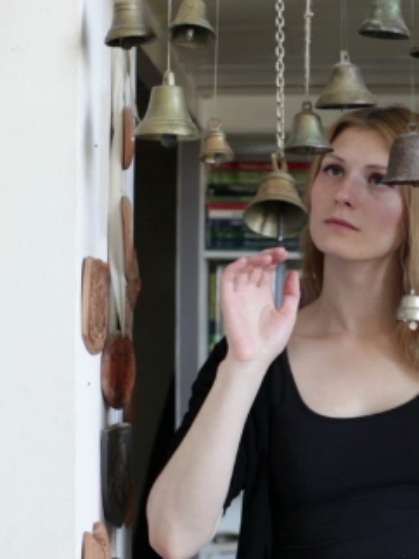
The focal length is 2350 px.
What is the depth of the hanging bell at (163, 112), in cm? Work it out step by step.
Edges: (167, 70), (167, 146)
Physical size ≈ 8.3 cm
Apparent size = 146 - 70 = 76 px
Distance from the camera = focal length * physical size / apparent size = 2350 * 8.3 / 76 = 256.6 cm
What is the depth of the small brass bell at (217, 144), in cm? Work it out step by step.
Edges: (215, 117), (215, 164)
Physical size ≈ 5.4 cm
Apparent size = 164 - 117 = 47 px
Distance from the camera = focal length * physical size / apparent size = 2350 * 5.4 / 47 = 270.0 cm
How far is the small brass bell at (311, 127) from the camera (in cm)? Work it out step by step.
Edges: (308, 100), (308, 154)
Physical size ≈ 6.1 cm
Apparent size = 154 - 100 = 54 px
Distance from the camera = focal length * physical size / apparent size = 2350 * 6.1 / 54 = 265.5 cm
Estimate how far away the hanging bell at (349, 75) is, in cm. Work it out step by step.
Edges: (315, 104), (376, 103)
Physical size ≈ 6.9 cm
Apparent size = sqrt((376 - 315)^2 + (104 - 103)^2) = 61 px
Distance from the camera = focal length * physical size / apparent size = 2350 * 6.9 / 61 = 265.8 cm
